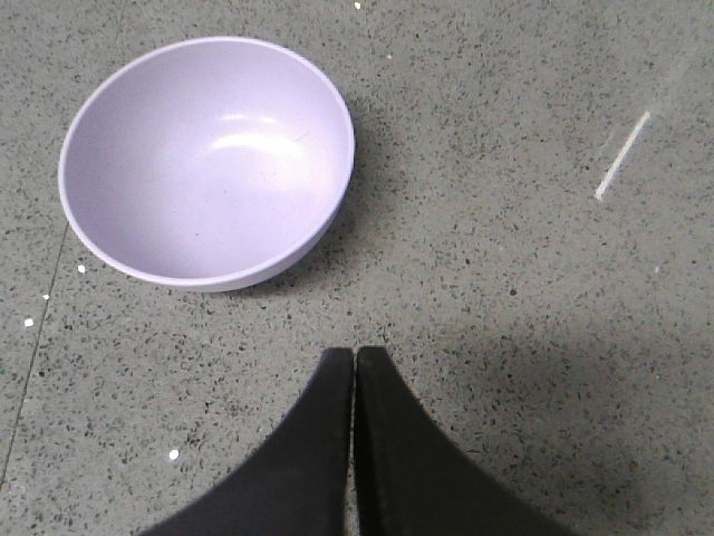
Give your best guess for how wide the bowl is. 133 mm
